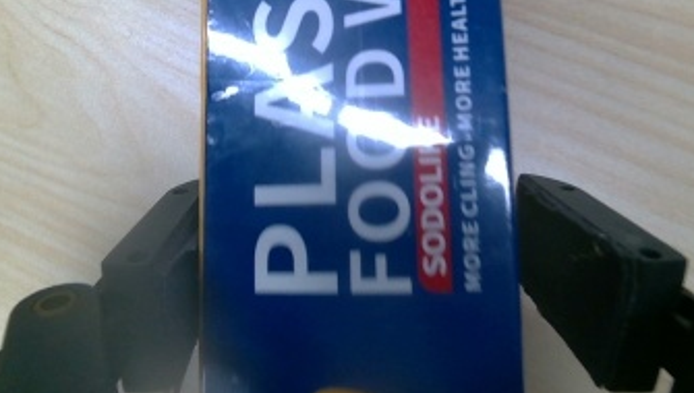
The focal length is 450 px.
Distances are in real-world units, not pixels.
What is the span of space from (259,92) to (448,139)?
0.106 ft

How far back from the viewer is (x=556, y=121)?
0.410 ft

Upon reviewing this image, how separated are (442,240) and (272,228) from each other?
0.088 ft

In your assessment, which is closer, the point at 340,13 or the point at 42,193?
the point at 340,13

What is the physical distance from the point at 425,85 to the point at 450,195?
1.8cm

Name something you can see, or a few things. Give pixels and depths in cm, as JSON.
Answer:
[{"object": "box", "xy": [355, 137], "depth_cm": 7.3}]

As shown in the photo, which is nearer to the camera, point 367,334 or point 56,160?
point 367,334

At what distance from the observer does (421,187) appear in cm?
7.1

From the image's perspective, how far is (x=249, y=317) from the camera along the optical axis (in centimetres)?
7.2

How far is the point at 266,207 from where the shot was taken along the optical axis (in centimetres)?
7.4

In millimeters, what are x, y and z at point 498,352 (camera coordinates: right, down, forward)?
(22, 23, 68)

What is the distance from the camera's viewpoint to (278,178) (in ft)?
0.24

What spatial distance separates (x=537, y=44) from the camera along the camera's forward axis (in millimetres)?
126

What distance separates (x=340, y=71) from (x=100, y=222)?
0.315 feet

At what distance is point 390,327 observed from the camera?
0.228 ft

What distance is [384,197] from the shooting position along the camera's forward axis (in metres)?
0.07

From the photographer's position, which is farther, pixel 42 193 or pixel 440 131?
pixel 42 193

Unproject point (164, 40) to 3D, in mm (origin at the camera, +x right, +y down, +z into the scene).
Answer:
(-55, -47, 132)
